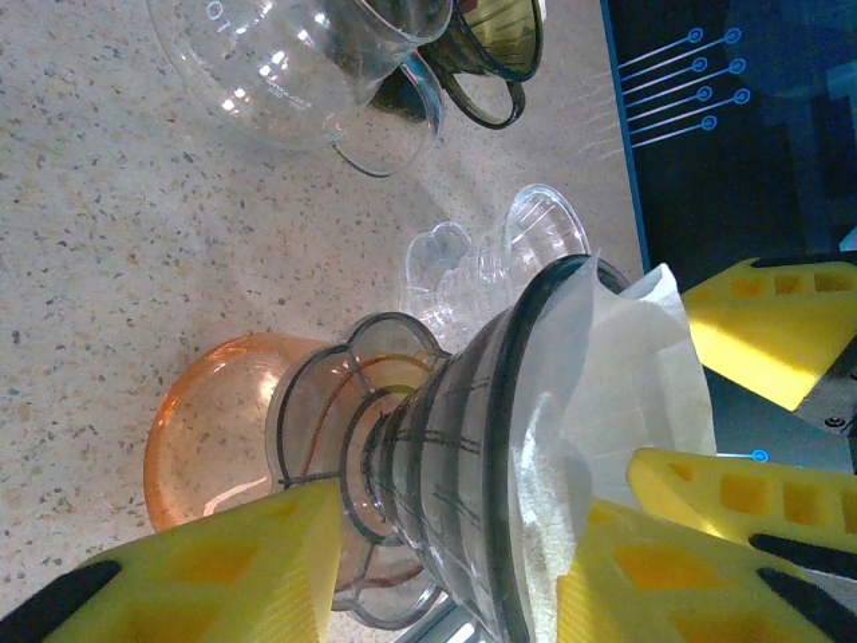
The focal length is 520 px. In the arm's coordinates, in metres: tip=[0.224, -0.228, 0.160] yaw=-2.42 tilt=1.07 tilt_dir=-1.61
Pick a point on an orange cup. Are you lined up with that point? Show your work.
Orange cup: at (202, 429)
Where the gripper would land if it went straight down: (435, 512)
Error right in the image ≈ 0.032 m (measured in the arm's xy plane; from this camera angle, the point appears left of the landing spot)
Error up in the image ≈ 0.016 m
Image right, in the arm's axes = (cos(yaw), sin(yaw)) = (cos(-2.42), sin(-2.42)) = (-0.751, -0.661)
Image up, in the arm's axes = (-sin(yaw), cos(yaw)) = (0.661, -0.751)
Move = error right × image right + error up × image up = 0.032 × (-0.751, -0.661) + 0.016 × (0.661, -0.751) = (-0.013, -0.033) m
Goal = tip + move = (0.224, -0.228) + (-0.013, -0.033) = (0.211, -0.261) m
Length of the move = √((-0.013)² + (-0.033)²) = 0.035 m
Lined up (within 0.02 m)? 0.035 ≥ 0.02, so no
